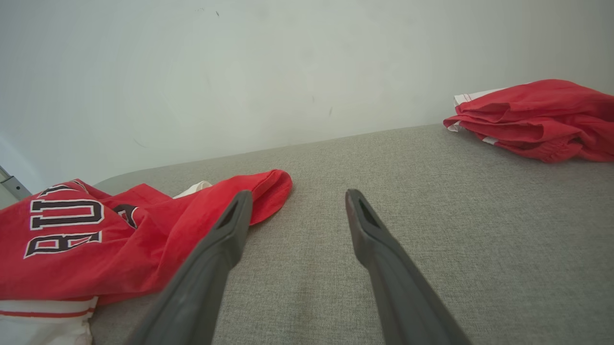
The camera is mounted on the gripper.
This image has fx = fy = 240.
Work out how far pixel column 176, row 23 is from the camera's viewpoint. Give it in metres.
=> Around 0.466 metres
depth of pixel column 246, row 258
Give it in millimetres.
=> Around 200 millimetres
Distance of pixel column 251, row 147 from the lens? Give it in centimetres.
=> Around 58.3 centimetres
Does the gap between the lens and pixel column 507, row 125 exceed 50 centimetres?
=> No
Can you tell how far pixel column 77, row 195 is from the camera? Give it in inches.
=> Around 8.1 inches
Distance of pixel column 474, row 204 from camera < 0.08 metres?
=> No
